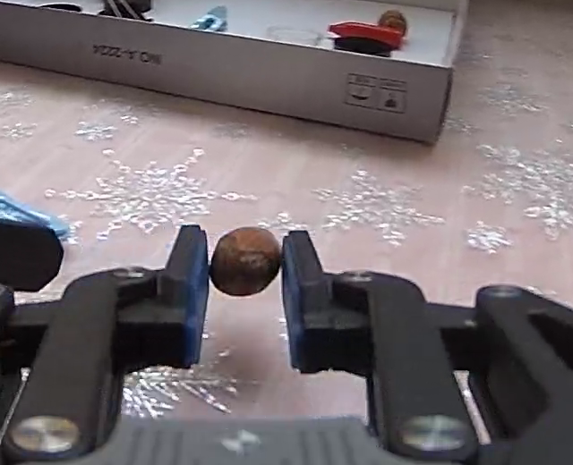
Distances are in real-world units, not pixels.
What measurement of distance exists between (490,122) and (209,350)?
19.5 centimetres

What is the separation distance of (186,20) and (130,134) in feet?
0.58

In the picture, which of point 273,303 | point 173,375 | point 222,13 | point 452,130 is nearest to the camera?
point 173,375

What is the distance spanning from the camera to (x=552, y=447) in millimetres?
58

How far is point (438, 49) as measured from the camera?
0.39 meters

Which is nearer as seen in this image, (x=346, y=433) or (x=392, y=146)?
(x=346, y=433)

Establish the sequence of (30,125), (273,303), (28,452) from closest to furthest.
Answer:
1. (28,452)
2. (273,303)
3. (30,125)

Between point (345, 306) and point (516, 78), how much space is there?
0.30 m

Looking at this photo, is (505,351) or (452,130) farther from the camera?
(452,130)

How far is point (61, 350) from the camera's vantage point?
0.244 feet

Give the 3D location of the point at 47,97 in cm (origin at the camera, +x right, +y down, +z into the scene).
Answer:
(-11.4, -6.1, 29.8)

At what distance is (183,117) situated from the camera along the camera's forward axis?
11.43 inches

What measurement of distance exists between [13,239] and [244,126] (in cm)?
14.6

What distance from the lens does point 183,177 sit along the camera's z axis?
250 mm

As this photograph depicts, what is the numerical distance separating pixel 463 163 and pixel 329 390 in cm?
14.0

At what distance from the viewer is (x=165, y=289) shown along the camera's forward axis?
0.10 meters

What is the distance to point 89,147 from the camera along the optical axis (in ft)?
0.86

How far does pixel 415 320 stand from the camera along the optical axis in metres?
0.09

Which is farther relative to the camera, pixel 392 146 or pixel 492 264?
pixel 392 146

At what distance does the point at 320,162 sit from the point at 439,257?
0.233ft

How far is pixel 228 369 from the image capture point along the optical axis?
6.83 inches

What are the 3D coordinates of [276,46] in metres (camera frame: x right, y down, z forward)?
(-0.004, -0.080, 0.280)

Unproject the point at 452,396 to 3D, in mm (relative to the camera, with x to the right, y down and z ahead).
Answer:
(18, 18, 70)
